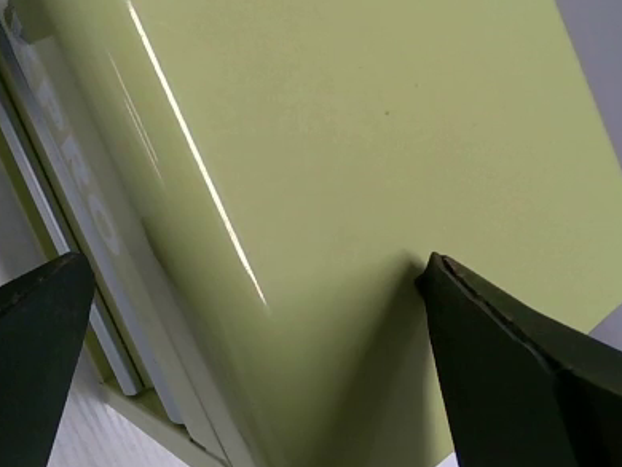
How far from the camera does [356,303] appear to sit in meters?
0.14

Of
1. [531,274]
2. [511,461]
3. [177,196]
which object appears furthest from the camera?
[531,274]

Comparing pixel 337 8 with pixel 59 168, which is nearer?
pixel 337 8

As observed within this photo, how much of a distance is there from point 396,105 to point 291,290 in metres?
0.05

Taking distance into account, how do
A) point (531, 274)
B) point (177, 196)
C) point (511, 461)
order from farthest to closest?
1. point (531, 274)
2. point (177, 196)
3. point (511, 461)

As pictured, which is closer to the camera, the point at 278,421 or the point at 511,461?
the point at 511,461

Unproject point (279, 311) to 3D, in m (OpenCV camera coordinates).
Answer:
(-0.007, 0.017, 0.135)

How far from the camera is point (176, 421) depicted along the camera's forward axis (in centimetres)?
19.2

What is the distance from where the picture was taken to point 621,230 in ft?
0.63

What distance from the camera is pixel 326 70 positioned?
0.476 ft

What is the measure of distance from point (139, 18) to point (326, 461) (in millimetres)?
102

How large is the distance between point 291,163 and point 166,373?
73 millimetres

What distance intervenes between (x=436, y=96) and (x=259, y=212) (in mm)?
59

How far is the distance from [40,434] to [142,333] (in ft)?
0.21

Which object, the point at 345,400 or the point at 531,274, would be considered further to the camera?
the point at 531,274

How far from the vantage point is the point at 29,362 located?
11.3 cm

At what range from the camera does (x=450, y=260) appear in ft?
0.47

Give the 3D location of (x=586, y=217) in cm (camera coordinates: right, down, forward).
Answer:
(7.9, -0.5, 18.4)

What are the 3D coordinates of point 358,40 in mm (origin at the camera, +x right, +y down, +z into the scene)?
(11, -47, 150)

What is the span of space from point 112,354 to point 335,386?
137 millimetres

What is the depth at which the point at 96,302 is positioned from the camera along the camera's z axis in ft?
0.78

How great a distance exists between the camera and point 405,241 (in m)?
0.15

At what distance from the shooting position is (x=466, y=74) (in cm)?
16.6
